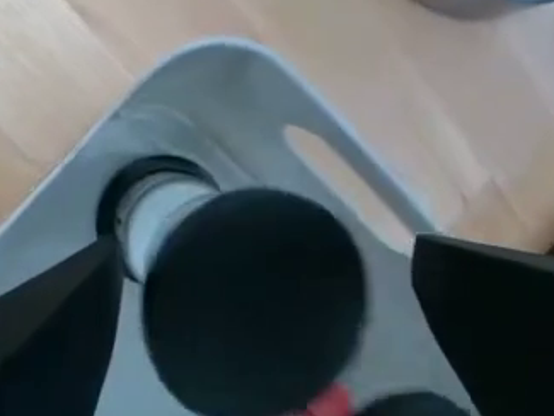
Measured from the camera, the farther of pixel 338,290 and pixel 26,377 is pixel 338,290.
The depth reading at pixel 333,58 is 22.4 cm.
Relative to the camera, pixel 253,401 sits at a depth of 11.0 cm.
